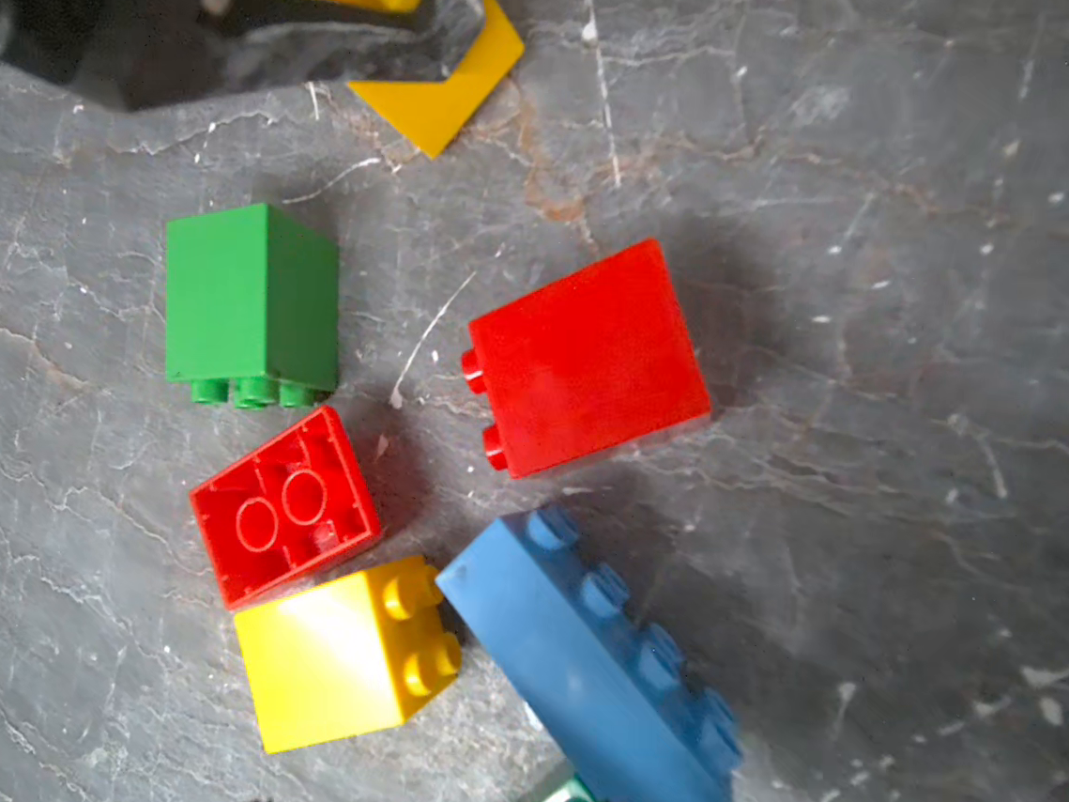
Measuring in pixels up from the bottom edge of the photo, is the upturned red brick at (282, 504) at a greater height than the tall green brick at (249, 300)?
no

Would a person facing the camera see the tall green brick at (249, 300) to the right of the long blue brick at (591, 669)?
yes

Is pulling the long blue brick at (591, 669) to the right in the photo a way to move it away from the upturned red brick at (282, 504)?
yes

